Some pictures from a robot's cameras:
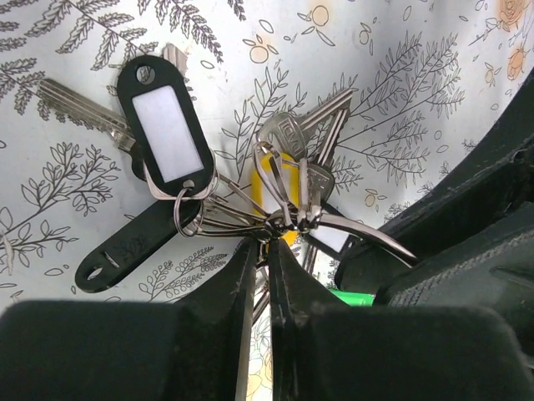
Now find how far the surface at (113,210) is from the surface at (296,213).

74 mm

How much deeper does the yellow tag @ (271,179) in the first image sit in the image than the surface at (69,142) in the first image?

36 mm

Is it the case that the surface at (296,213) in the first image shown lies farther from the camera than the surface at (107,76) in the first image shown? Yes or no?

yes

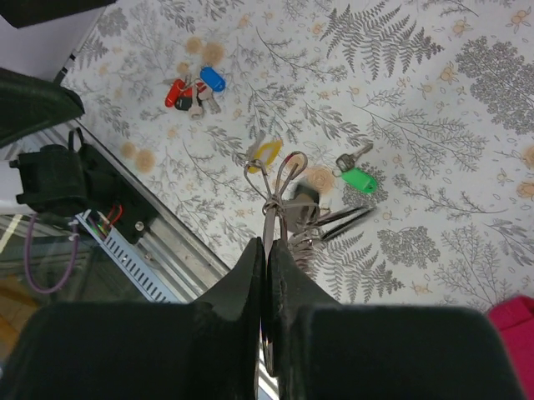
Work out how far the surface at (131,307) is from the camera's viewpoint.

34 mm

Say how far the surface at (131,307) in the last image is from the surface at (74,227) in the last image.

629 mm

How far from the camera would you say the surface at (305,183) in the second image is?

449 mm

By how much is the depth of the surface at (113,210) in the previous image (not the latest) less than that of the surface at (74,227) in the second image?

452 mm

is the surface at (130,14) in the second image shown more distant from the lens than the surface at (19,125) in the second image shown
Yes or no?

yes

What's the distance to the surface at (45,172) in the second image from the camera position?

413 mm

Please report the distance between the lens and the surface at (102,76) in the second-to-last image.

105 mm

